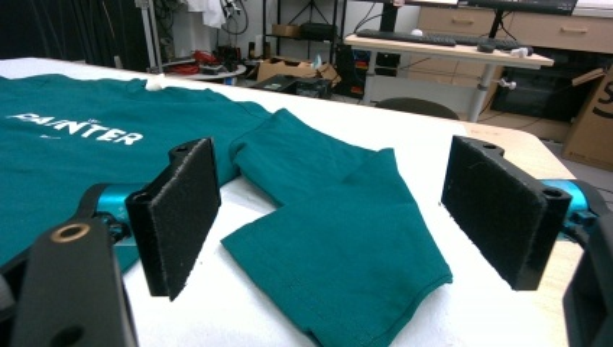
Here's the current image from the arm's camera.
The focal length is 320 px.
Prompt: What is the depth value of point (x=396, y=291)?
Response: Close to 15.7 centimetres.

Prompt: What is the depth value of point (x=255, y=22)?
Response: Close to 260.9 centimetres.

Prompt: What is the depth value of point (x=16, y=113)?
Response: Close to 32.8 centimetres.

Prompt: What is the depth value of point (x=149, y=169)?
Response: Close to 25.1 centimetres.

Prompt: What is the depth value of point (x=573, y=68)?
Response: Close to 168.0 centimetres.

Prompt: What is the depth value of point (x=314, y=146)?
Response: Close to 31.3 centimetres.

